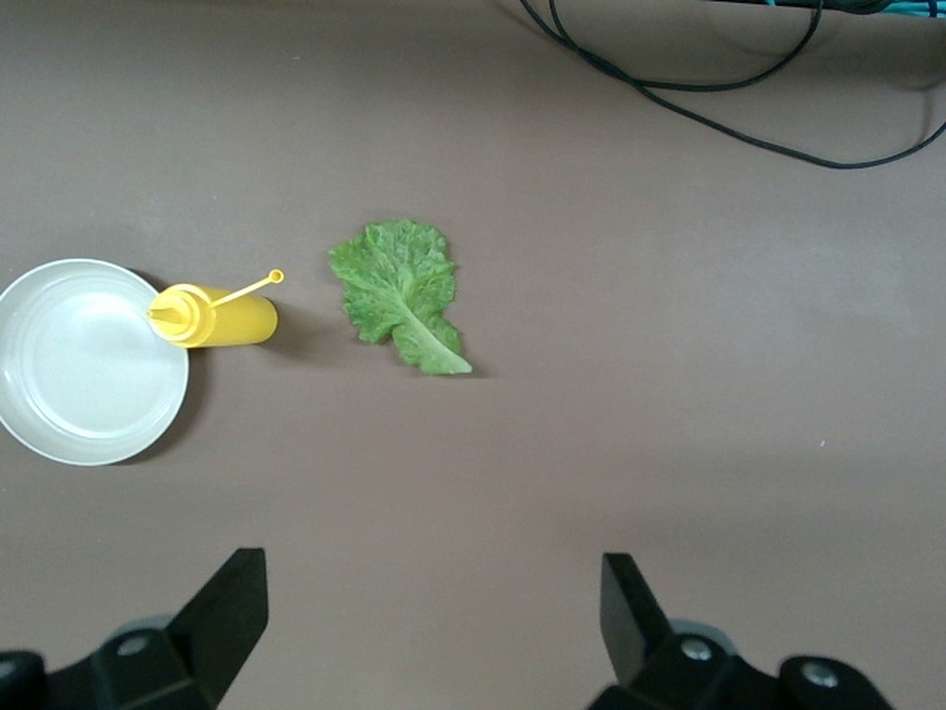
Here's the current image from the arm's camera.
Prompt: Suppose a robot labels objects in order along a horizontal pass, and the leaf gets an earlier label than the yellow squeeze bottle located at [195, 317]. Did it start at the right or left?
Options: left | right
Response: right

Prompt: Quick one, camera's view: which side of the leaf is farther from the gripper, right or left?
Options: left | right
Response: left

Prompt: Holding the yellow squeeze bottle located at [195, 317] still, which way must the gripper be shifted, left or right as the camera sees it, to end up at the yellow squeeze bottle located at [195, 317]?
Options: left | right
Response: left

